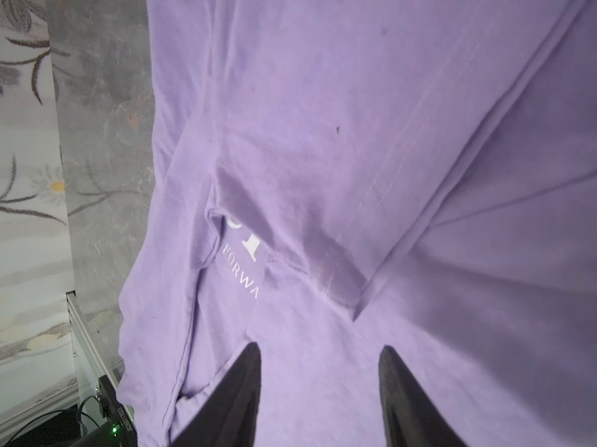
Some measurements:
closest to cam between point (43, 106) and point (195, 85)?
point (195, 85)

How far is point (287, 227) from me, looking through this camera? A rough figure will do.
~13 cm

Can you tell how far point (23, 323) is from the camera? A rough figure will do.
~57 cm

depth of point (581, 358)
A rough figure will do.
~8 cm

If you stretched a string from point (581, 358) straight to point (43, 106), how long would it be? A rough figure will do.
~66 cm

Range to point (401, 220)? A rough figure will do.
~10 cm

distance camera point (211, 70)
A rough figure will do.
~16 cm

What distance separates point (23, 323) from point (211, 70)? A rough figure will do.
~72 cm

